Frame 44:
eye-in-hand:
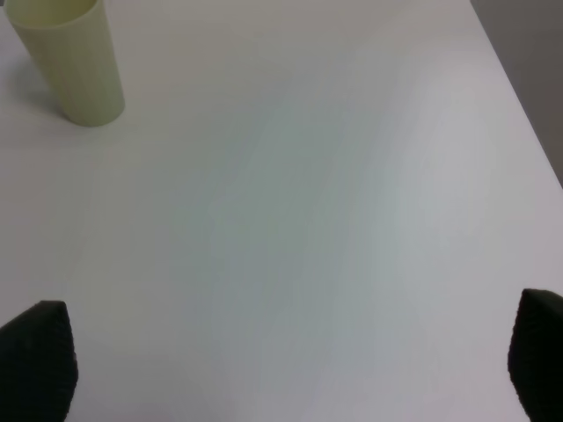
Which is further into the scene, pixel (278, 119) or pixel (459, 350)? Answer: Pixel (278, 119)
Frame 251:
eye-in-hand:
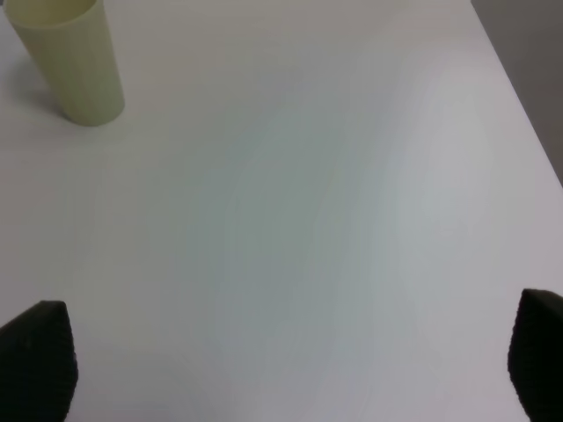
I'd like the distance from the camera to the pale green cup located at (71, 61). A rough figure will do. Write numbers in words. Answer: Three hundred fifty-seven millimetres
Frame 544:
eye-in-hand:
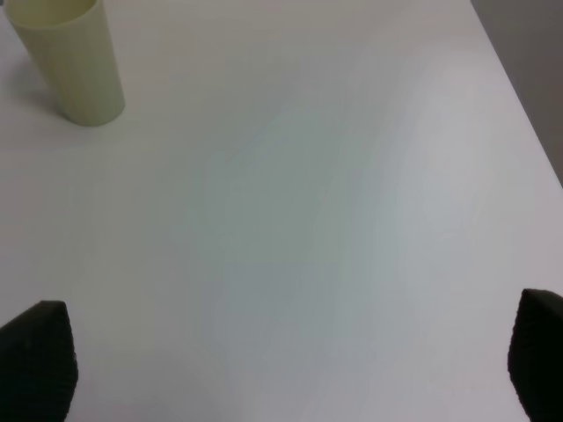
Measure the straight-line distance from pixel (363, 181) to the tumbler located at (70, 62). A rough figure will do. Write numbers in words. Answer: Two hundred twenty-two millimetres
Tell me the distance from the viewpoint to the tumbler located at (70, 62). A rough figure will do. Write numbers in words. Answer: Three hundred fifty-eight millimetres
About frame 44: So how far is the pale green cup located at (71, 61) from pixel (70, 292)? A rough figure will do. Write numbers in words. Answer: One hundred fifty-one millimetres
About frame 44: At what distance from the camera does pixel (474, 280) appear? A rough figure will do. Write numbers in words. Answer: Three hundred sixty-three millimetres
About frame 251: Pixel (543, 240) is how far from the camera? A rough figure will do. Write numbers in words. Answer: Three hundred eighty-eight millimetres
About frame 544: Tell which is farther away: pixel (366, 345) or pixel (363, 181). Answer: Pixel (363, 181)
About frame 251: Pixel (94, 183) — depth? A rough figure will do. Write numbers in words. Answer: Three hundred ninety-two millimetres
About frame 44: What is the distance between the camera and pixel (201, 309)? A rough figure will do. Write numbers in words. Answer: Three hundred thirty-seven millimetres
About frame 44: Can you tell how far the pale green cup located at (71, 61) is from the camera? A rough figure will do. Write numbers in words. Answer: Three hundred fifty-seven millimetres
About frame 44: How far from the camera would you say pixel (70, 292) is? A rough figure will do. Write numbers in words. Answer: Three hundred thirty-eight millimetres
